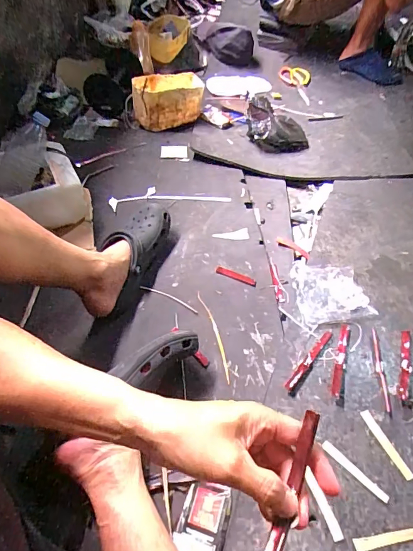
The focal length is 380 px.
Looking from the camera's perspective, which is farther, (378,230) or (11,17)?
(11,17)

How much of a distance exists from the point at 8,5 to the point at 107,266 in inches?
32.15

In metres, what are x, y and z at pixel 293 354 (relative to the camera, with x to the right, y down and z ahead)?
(0.148, 0.133, 0.663)

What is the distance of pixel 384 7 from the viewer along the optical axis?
4.624ft

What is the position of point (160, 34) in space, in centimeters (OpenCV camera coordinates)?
(-14.8, -78.3, 121.9)

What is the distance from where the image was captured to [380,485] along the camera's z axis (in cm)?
54.1

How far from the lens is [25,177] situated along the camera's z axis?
31.98 inches

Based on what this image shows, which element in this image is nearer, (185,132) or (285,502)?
(285,502)

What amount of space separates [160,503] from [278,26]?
153.1 centimetres

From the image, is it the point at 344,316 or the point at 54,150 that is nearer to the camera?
the point at 344,316

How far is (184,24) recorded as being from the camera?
119.2 cm

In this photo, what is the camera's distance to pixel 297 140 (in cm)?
108.6

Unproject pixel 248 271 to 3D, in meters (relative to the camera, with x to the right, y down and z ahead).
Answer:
(0.083, -0.009, 0.757)

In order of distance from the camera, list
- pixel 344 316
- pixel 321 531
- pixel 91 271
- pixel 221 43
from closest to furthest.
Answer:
pixel 321 531, pixel 91 271, pixel 344 316, pixel 221 43

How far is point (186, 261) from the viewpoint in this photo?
0.78 meters

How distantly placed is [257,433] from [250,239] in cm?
55.0

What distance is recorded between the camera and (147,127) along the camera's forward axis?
3.377 ft

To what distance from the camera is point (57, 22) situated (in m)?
1.07

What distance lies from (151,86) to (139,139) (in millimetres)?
171

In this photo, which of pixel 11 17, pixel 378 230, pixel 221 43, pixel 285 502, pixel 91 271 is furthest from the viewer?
pixel 221 43

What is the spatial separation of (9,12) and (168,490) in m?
1.15

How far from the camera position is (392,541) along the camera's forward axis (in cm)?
50.2

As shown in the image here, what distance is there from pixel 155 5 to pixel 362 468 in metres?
1.60
